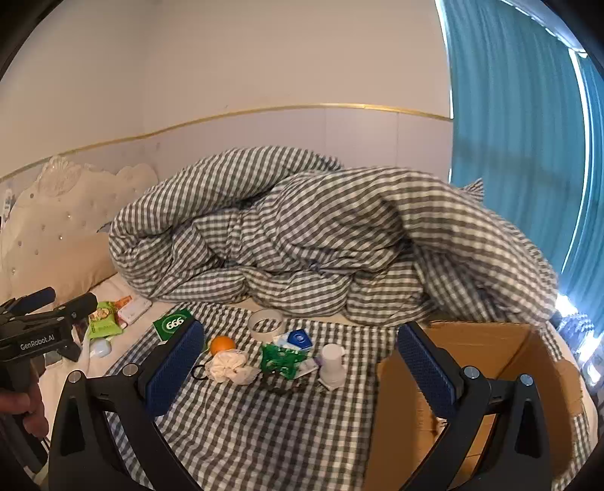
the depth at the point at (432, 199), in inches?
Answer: 13.2
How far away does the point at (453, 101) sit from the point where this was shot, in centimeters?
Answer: 91.4
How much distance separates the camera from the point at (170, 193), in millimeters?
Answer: 454
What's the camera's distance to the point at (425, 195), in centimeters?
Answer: 34.2
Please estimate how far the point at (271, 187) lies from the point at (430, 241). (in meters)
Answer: 0.394
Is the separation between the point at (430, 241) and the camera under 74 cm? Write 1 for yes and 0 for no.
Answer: 1
